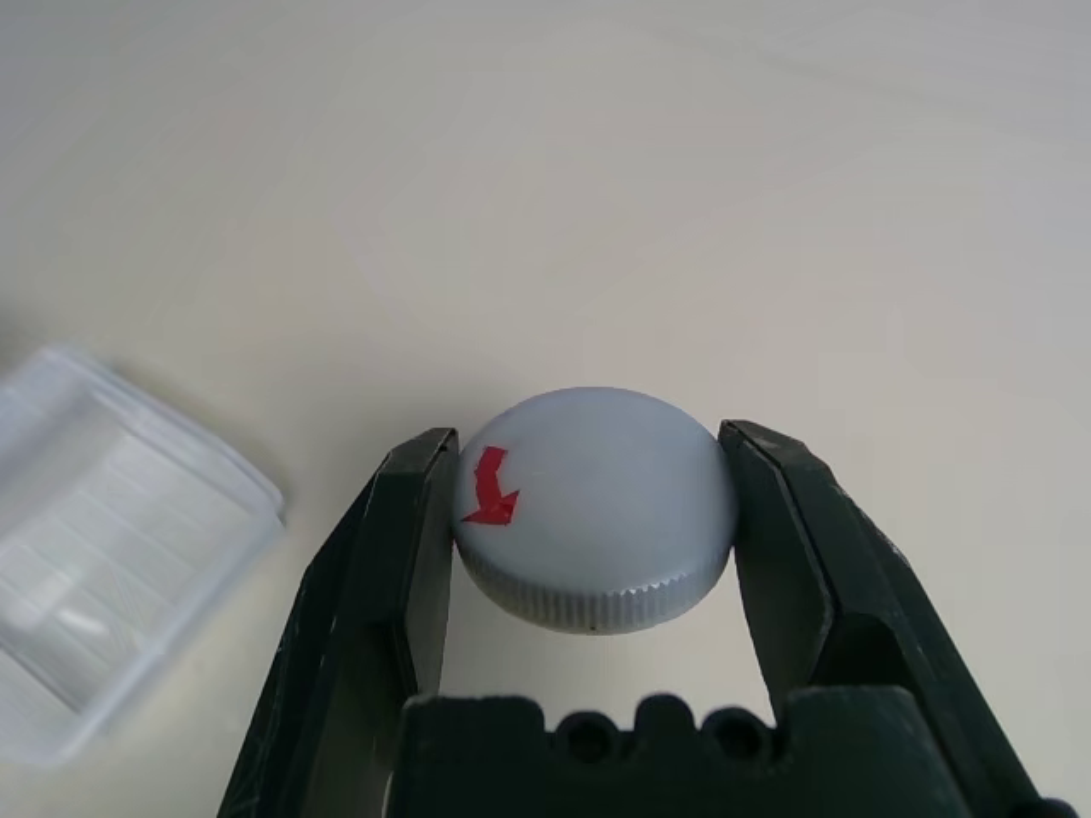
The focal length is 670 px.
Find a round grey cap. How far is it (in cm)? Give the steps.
Location: (595, 493)
Opposite edges: (454, 511), (735, 511)
Span in pixels = 735 - 454 = 281 px
Real span ≈ 4.7 cm
Depth = focal length · real span / span in pixels = 670 · 4.7 / 281 = 11.2 cm
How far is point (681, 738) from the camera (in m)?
0.061
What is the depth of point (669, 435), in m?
0.121
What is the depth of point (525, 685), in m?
0.224
